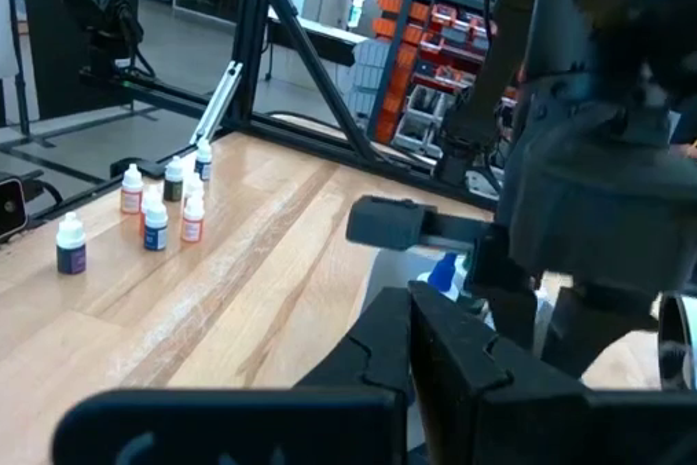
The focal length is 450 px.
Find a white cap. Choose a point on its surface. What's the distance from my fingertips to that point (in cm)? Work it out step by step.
Where the fingertips would meet: pixel (406, 296), depth ≈ 10.9 cm
White cap: pixel (69, 237), depth ≈ 33.0 cm
Ahead = object depth − fingertip depth = 33.0 − 10.9 = 22.1 cm
Right of the fingertips ≈ -23.0 cm
Down from the fingertips ≈ -0.6 cm
Straight-line distance = √(ahead² + right² + down²) = √(22.1² + (-23.0)² + (-0.6)²) = 31.9 cm
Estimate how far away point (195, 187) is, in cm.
43.8
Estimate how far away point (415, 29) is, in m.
2.350
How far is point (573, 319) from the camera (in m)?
0.170
